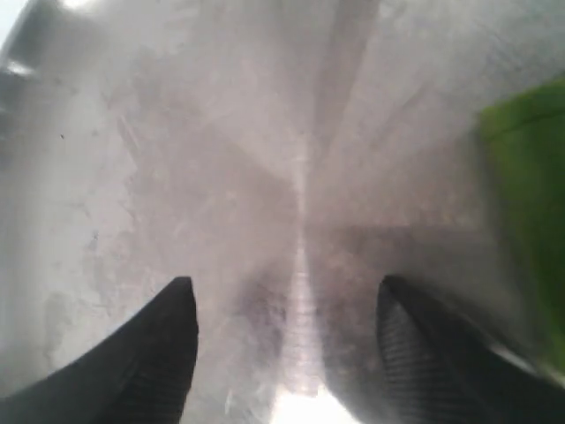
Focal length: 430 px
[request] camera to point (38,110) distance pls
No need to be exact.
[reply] Approximately 17 cm.
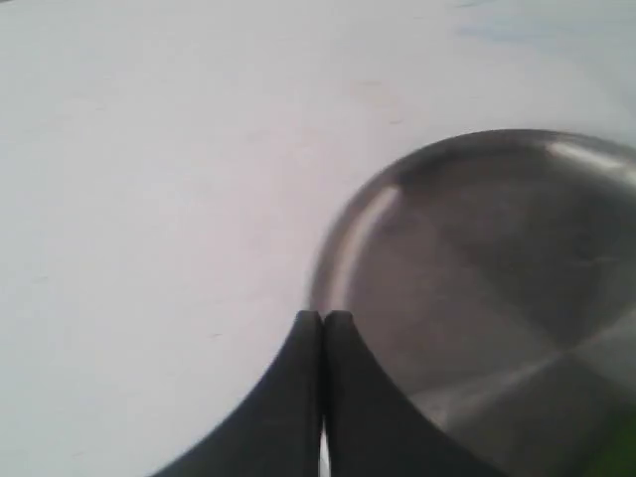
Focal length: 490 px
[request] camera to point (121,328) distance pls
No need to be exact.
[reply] Approximately 26 cm.
